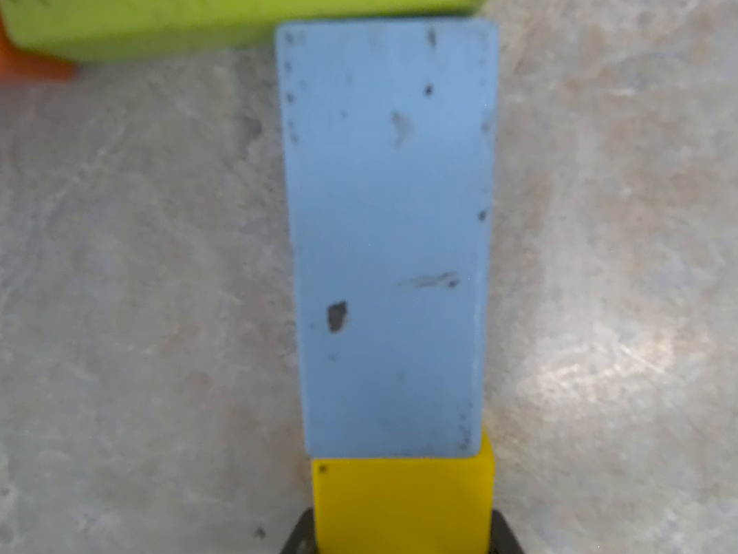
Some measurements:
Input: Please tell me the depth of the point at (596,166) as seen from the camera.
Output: About 2.9 inches
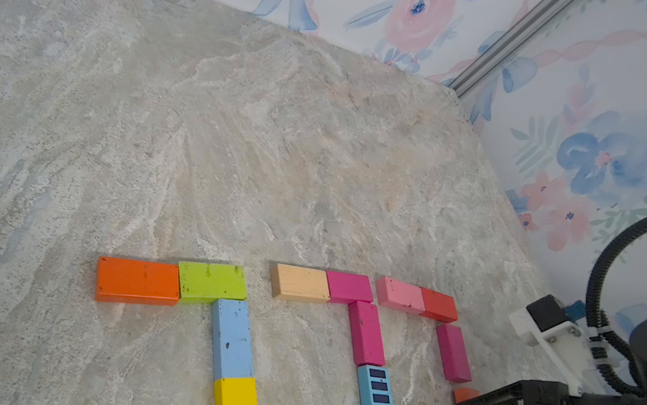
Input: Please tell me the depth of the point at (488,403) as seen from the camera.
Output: About 16.0 inches
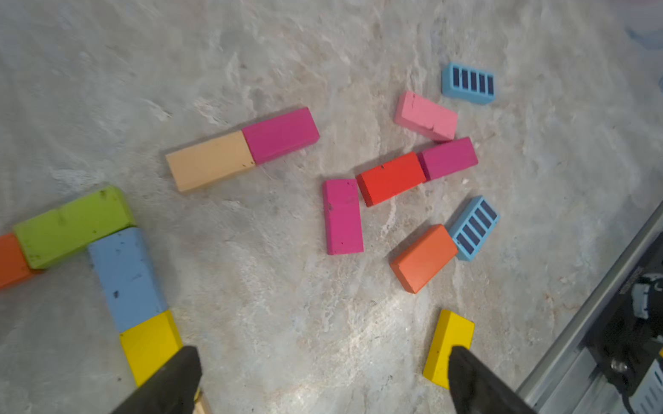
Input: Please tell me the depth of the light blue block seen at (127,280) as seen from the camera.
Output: About 7.7 inches
